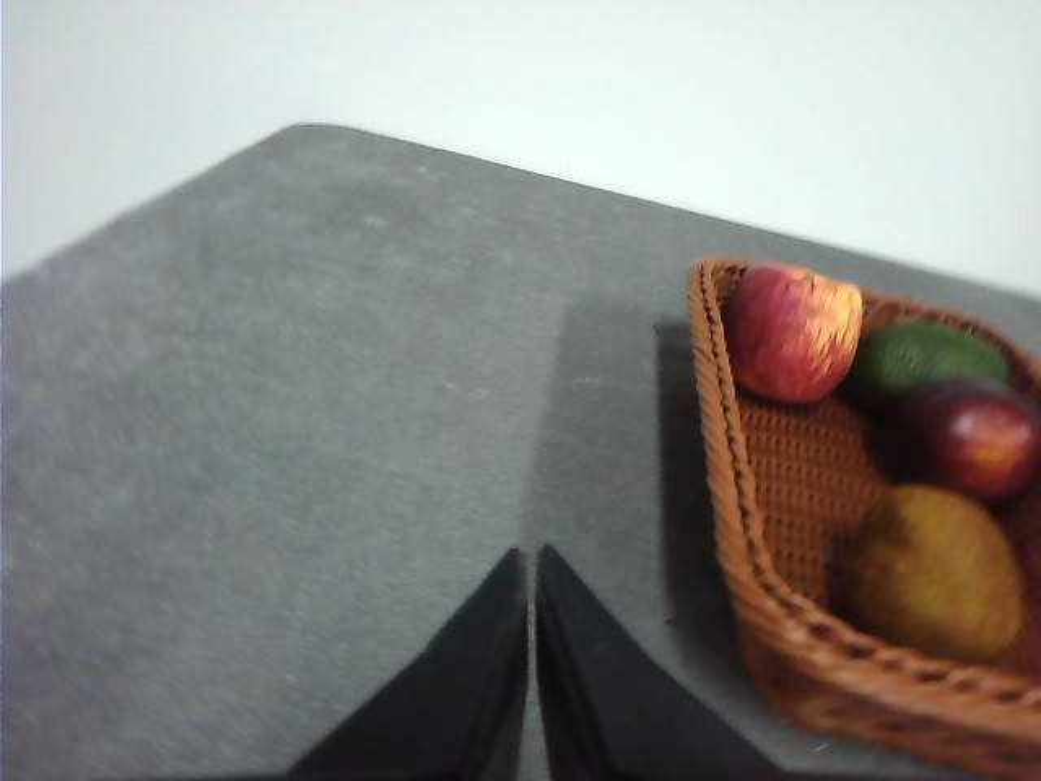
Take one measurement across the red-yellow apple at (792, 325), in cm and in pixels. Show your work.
Actual size ≈ 7.0 cm
Opposite edges: (778, 400), (804, 268)
Size in the image = √((804 − 778)² + (400 − 268)²) = 135 px
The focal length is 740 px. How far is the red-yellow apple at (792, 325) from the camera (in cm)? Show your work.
Distance from the camera = focal length × actual size / size in the image = 740 × 7.0 / 135 = 38.4 cm
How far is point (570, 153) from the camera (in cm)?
69.7
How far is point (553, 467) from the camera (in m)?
0.336
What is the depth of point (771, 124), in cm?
66.7
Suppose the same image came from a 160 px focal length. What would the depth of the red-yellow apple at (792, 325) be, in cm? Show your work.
Distance from the camera = focal length × actual size / size in the image = 160 × 7.0 / 135 = 8.3 cm
